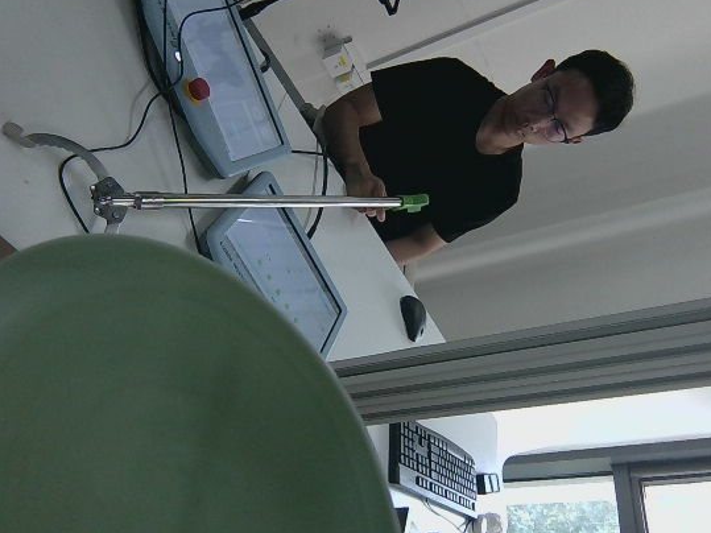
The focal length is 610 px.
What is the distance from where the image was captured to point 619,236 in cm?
223.7

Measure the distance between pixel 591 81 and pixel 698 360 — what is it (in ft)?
3.462

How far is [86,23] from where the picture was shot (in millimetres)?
740

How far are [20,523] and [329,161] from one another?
3.624 feet

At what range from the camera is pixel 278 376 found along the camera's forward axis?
19.4cm

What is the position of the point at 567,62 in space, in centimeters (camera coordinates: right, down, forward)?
(46.6, -44.7, 134.2)

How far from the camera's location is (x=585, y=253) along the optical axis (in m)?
2.278

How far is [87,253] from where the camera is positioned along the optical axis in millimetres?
179

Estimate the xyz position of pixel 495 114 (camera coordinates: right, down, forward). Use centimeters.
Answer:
(32.9, -35.9, 144.2)

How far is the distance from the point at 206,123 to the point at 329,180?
15.63 inches

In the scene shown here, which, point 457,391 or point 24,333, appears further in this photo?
point 457,391

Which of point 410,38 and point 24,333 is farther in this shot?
point 410,38

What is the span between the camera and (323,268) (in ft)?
3.436

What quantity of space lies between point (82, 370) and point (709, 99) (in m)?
2.348

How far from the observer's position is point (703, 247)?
6.856 ft

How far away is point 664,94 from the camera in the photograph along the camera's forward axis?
2.094 metres

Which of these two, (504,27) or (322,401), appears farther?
(504,27)

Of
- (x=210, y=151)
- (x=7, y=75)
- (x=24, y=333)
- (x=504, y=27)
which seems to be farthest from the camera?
(x=504, y=27)

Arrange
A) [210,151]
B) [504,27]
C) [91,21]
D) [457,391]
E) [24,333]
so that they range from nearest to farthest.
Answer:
[24,333] < [457,391] < [91,21] < [210,151] < [504,27]

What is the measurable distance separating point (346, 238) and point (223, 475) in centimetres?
103.3

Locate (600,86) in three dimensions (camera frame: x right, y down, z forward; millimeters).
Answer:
(520, -382, 1296)

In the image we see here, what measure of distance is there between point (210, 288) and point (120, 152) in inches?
24.33

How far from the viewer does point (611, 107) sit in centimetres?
130.6
